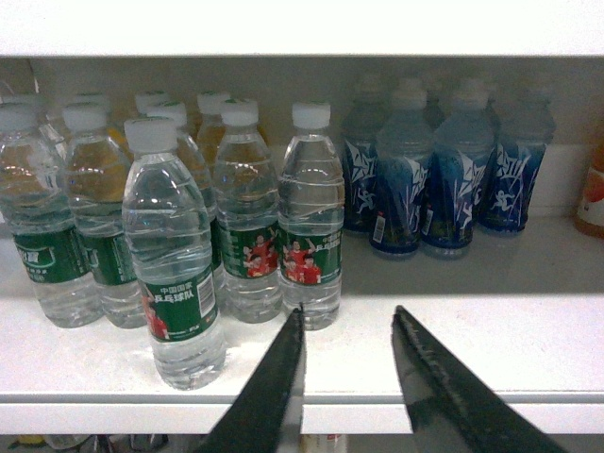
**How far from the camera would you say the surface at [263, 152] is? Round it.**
34 centimeters

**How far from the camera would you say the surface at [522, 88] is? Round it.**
48 centimeters

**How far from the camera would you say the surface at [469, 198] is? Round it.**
47 centimeters

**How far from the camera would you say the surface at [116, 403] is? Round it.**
33 centimeters

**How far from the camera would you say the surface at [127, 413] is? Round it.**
32 centimeters

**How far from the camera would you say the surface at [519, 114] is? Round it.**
49 centimeters

